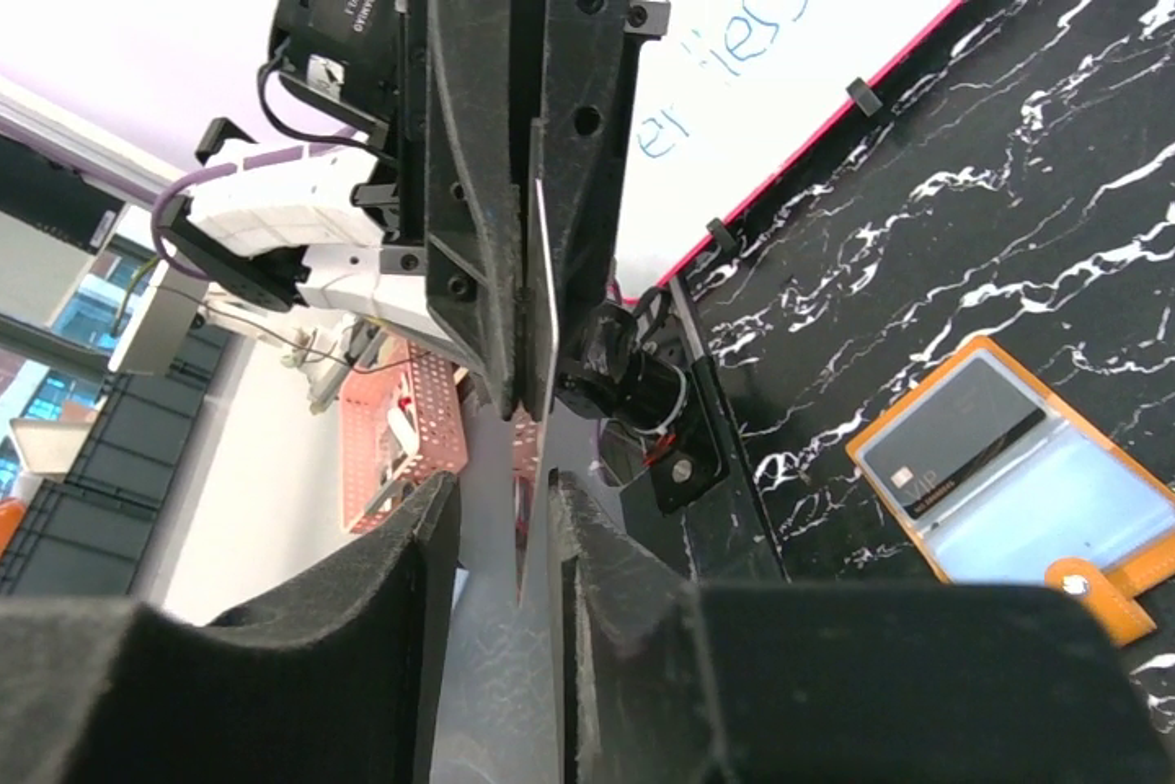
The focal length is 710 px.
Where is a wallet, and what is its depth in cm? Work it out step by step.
Pixel: (1022, 502)
Edge pixels: (898, 402), (1133, 599)
Size in the image = √((1133 − 898)² + (599 − 402)²) = 307 px
Real size ≈ 15.5 cm
Distance from the camera = focal length × real size / size in the image = 710 × 15.5 / 307 = 35.8 cm
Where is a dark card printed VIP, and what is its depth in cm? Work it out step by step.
Pixel: (950, 433)
Edge pixels: (886, 485), (1012, 383)
Size in the image = √((1012 − 886)² + (485 − 383)²) = 162 px
Real size ≈ 8.6 cm
Distance from the camera = focal length × real size / size in the image = 710 × 8.6 / 162 = 37.7 cm
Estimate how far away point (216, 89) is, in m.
0.680
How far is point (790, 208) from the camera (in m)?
0.602
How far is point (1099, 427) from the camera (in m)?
0.345
